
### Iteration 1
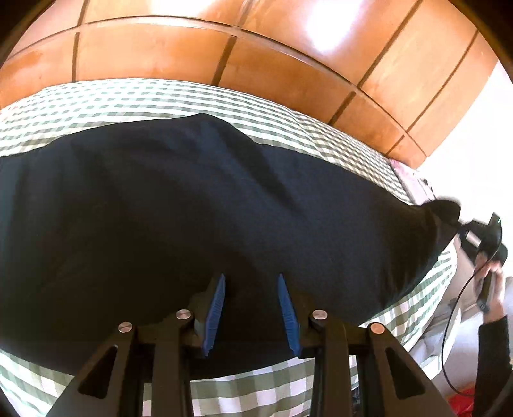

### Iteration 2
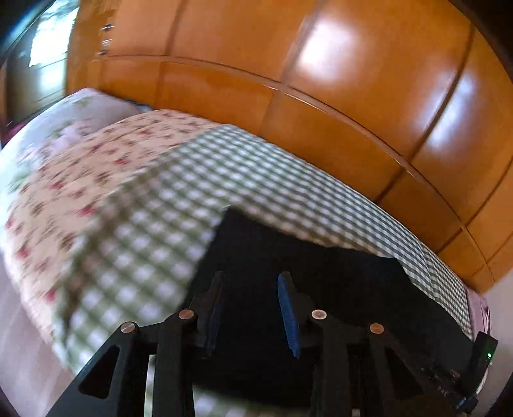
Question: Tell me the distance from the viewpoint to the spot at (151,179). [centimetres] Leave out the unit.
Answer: 27.3

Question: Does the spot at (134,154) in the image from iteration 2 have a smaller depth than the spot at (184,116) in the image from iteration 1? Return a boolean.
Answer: False

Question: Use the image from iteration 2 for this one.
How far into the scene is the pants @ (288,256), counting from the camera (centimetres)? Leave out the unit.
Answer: 24.5

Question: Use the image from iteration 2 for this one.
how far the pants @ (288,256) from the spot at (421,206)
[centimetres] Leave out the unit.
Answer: 53.7

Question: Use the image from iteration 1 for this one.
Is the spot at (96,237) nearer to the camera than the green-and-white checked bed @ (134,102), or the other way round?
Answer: spot at (96,237)

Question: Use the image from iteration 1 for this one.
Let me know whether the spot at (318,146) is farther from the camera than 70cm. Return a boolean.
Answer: False

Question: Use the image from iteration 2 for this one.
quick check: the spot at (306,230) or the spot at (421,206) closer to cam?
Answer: spot at (306,230)

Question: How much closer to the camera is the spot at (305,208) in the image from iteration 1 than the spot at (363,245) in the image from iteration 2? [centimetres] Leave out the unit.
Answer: 15.2

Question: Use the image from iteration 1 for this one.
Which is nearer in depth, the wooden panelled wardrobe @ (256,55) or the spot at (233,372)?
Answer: spot at (233,372)

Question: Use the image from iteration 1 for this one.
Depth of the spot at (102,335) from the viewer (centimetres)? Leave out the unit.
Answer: 7.8

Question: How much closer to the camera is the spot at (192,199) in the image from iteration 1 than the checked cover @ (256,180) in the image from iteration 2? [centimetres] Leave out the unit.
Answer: 21.2

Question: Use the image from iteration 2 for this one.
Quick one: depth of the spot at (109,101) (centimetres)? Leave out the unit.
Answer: 41.3

